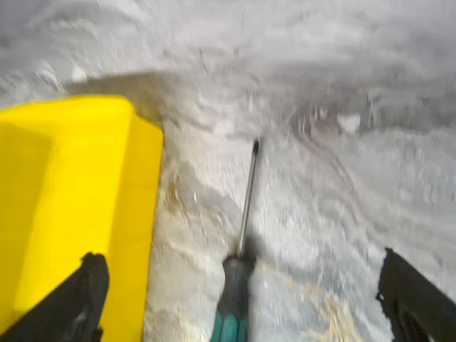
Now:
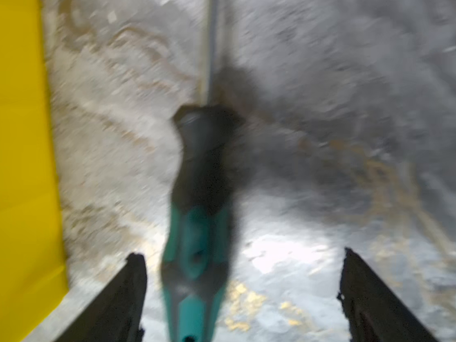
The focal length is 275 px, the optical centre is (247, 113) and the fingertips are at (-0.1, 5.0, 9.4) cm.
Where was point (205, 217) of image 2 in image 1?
[235, 322]
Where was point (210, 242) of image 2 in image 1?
[237, 339]
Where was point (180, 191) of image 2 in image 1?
[223, 305]
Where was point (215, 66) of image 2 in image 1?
[246, 233]
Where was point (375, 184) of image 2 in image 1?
[331, 315]
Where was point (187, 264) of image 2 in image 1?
out of view
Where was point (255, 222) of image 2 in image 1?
[262, 332]
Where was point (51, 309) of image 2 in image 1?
out of view
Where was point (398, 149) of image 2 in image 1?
[342, 294]
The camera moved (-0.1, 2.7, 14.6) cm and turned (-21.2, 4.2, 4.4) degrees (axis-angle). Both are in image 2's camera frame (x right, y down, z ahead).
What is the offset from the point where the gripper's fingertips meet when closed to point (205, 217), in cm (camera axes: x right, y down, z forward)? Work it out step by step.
Match in image 1: (235, 322)
Lens distortion: small, but non-square pixels can throw off triangulation
Depth by eye: about 11.8 cm
Right of the camera: about -1.8 cm
Down from the camera: about 4.1 cm
Offset = (right, down, depth) - fingertips = (-1.8, 4.1, 11.8) - (-0.1, 5.0, 9.4) = (-1.7, -0.9, 2.4) cm
Between the fingers? no
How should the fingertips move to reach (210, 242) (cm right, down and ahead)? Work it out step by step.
Match in image 1: (237, 339)
Lens distortion: small, but non-square pixels can throw off triangulation
Depth by eye: about 11.9 cm
Right of the camera: about -1.6 cm
Down from the camera: about 5.2 cm
Offset = (right, down, depth) - fingertips = (-1.6, 5.2, 11.9) - (-0.1, 5.0, 9.4) = (-1.5, 0.2, 2.5) cm
Between the fingers? no
